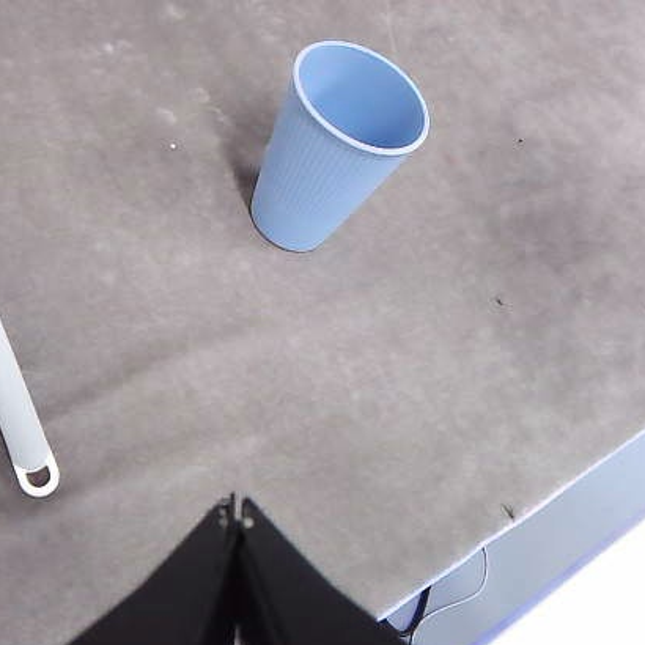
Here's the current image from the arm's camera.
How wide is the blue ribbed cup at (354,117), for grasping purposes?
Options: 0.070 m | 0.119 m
0.070 m
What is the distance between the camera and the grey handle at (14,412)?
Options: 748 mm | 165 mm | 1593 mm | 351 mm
351 mm
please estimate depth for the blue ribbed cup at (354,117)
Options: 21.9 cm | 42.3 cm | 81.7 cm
42.3 cm
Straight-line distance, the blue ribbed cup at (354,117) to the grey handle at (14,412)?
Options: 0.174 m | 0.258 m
0.258 m
